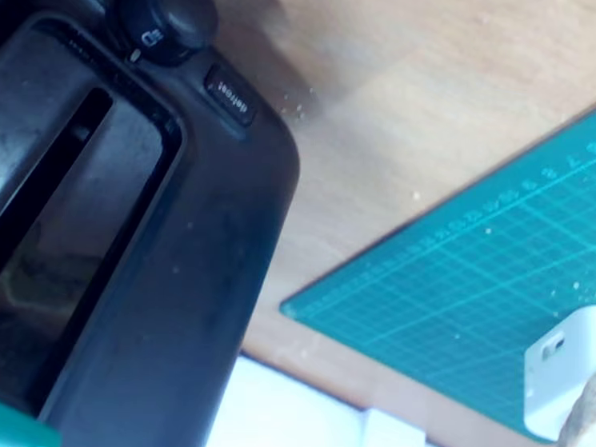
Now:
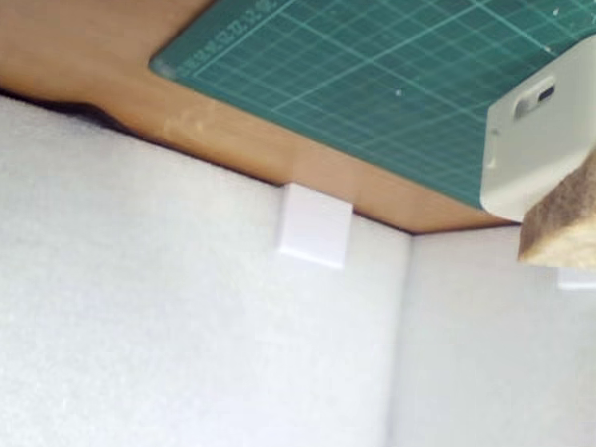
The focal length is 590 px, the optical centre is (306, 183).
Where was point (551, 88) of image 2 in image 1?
[562, 339]
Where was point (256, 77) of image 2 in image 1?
[354, 320]
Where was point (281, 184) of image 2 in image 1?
[363, 408]
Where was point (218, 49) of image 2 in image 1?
[330, 300]
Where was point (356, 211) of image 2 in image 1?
[428, 439]
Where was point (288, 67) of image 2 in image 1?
[378, 314]
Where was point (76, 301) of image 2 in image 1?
out of view
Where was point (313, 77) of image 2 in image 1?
[395, 322]
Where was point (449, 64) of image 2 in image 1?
[490, 319]
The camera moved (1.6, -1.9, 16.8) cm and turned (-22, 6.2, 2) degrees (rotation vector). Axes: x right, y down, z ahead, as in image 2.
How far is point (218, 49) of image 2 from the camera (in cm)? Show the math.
In image 1: (330, 300)
Lens distortion: small
Corrected for the turn = (330, 300) rotated by (22, -6.2, -2) degrees = (265, 71)
Disparity in x = 265 − 218 = 47 px
Pixels from centre = 265 − 306 = -41 px
Depth = (focal length × move right − pixels from centre × move ahead) / disparity = (590 × 1.6 − (-41) × 16.8) / 47 = (944 − (-688.8)) / 47 = 1632.8 / 47 = 34.7 cm
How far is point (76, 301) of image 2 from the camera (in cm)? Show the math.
In image 1: out of view, so can't triangulate
Depth ≈ 45.9 cm
